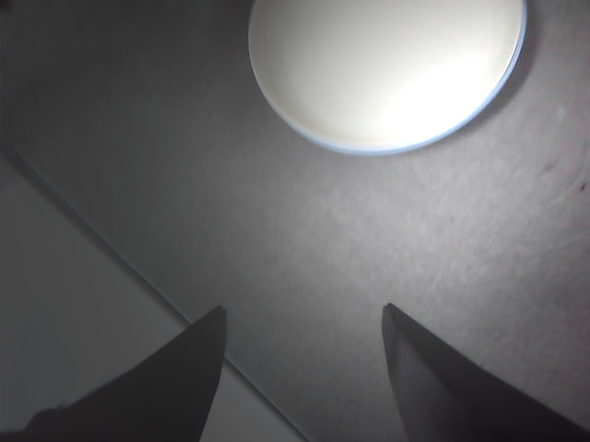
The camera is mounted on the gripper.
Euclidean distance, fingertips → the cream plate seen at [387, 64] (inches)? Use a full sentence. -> The straight-line distance between the gripper tips and the cream plate seen at [387, 64] is 10 inches.
